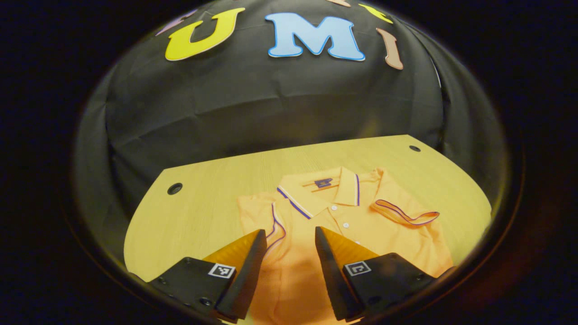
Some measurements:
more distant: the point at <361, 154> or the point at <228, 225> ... The point at <361, 154>.
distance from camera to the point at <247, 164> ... 0.406m.
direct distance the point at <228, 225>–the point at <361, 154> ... 0.413m.
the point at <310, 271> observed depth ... 0.145m.
